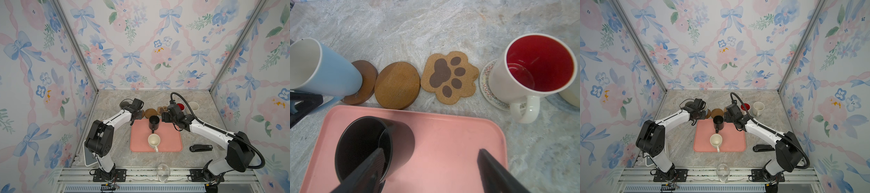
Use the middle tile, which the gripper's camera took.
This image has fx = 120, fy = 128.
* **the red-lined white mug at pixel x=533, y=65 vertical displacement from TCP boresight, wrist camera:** 0.03m up
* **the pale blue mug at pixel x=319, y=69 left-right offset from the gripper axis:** 0.17m to the left
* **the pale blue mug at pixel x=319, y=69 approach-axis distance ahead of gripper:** 0.11m
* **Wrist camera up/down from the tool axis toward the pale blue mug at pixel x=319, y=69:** up
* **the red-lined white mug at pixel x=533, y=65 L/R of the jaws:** right
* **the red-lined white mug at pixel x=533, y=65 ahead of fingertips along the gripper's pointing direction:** 0.14m
